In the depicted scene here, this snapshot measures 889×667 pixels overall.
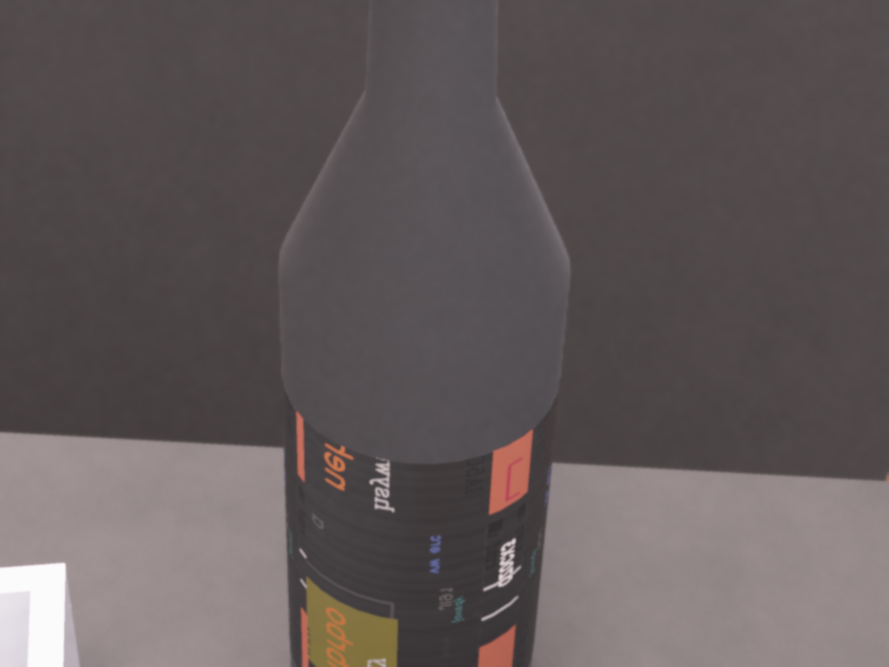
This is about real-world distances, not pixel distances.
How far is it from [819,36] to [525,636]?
0.437m

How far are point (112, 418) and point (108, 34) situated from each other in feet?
0.845

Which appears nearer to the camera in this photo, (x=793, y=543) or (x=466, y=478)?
(x=466, y=478)

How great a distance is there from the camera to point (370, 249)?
1.470 feet

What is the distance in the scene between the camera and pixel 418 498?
48.4 cm

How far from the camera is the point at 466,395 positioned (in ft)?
1.520

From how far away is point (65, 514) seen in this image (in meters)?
0.664

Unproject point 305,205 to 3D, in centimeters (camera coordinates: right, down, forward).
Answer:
(-3.6, -3.3, 47.2)

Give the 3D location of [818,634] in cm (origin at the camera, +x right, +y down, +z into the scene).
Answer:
(12.8, 10.3, 63.4)

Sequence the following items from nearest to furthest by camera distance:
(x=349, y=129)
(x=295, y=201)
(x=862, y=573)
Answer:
(x=349, y=129) → (x=862, y=573) → (x=295, y=201)

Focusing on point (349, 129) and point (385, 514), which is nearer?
point (349, 129)

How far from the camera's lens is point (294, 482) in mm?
510

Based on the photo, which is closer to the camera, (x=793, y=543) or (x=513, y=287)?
(x=513, y=287)

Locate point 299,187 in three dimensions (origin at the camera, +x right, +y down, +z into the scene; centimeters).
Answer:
(-7.5, -7.6, 95.7)

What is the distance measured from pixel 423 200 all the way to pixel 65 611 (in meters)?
0.182

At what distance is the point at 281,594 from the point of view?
2.097ft

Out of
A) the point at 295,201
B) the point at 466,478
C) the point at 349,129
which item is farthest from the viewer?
the point at 295,201

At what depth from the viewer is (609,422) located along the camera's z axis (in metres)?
1.054

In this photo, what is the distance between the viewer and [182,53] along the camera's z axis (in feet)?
2.980

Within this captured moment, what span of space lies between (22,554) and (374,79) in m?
0.285

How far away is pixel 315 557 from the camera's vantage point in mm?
517

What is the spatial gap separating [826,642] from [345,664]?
0.608 feet

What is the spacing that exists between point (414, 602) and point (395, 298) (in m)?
0.103
